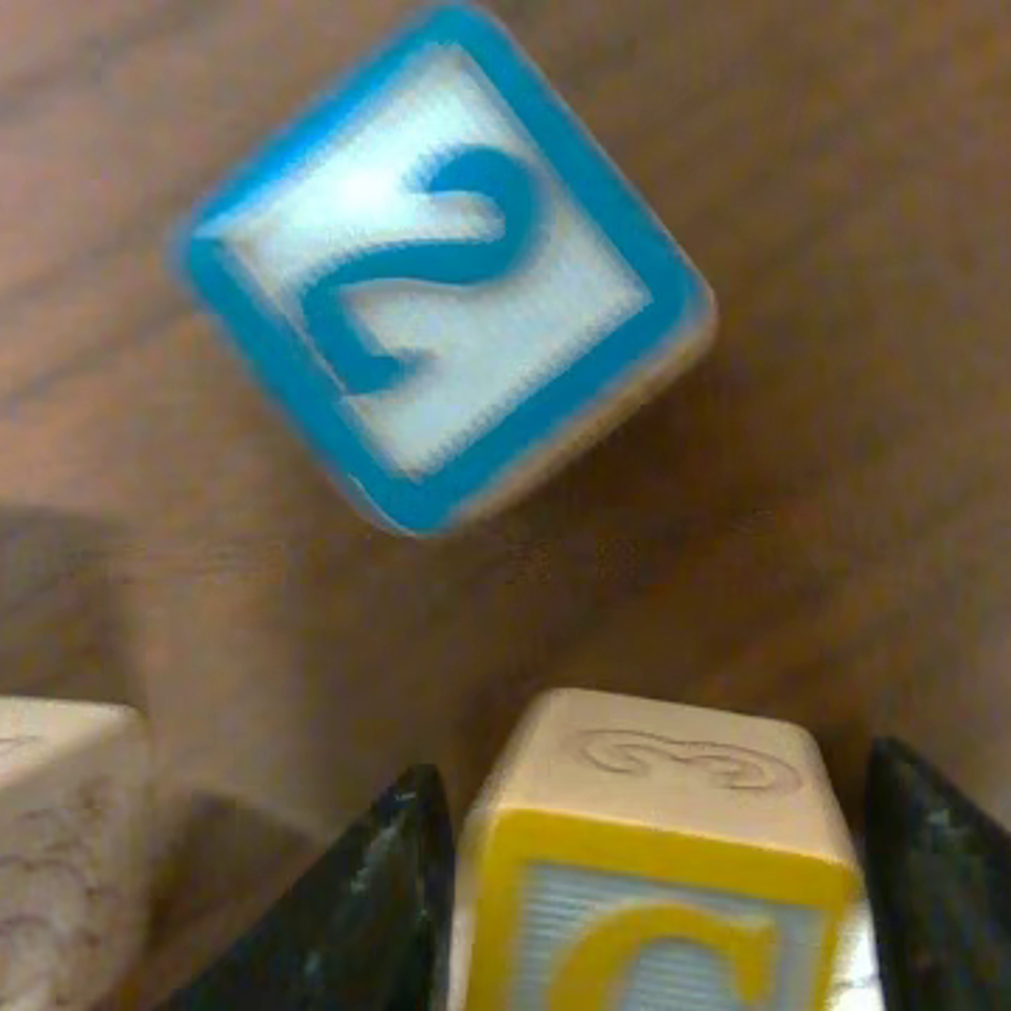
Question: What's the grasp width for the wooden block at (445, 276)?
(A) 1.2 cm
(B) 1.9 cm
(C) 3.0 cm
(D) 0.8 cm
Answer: (C)

